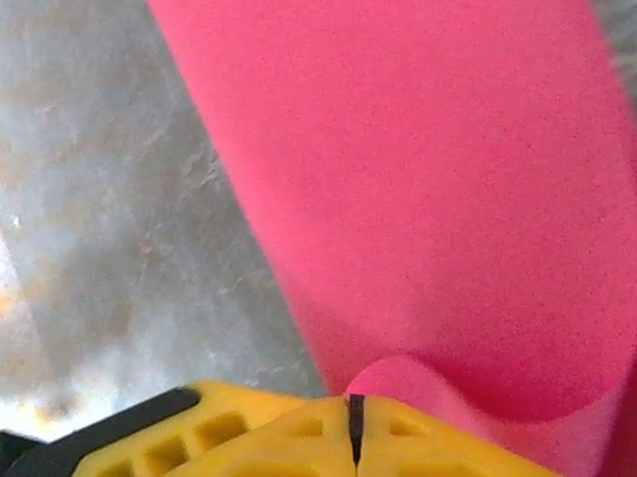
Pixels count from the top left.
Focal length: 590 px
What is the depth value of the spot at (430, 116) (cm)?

about 8.9 cm

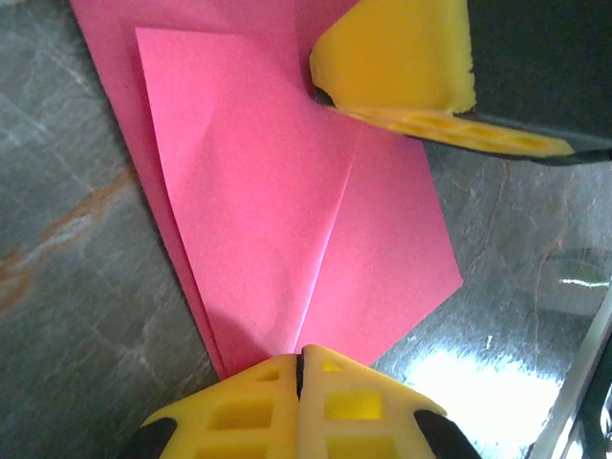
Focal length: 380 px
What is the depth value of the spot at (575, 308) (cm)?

about 23.5 cm

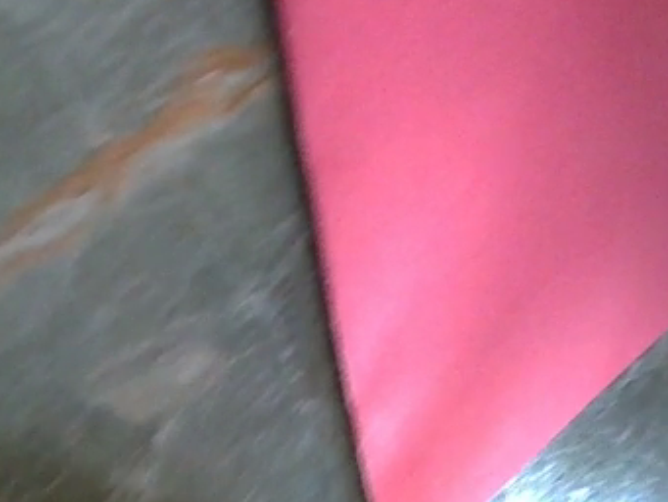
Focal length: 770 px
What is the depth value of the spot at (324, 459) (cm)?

about 8.8 cm

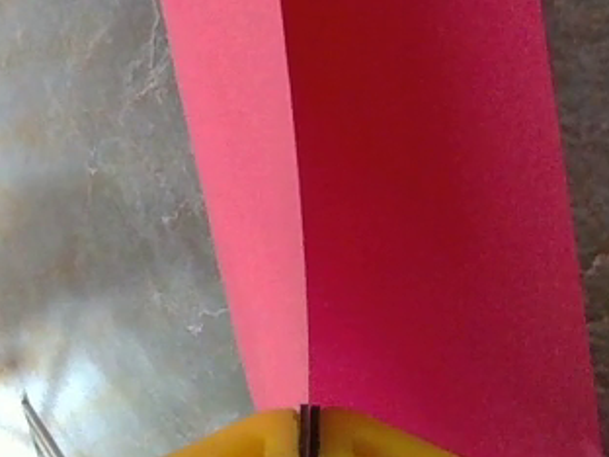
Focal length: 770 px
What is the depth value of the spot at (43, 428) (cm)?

about 65.7 cm

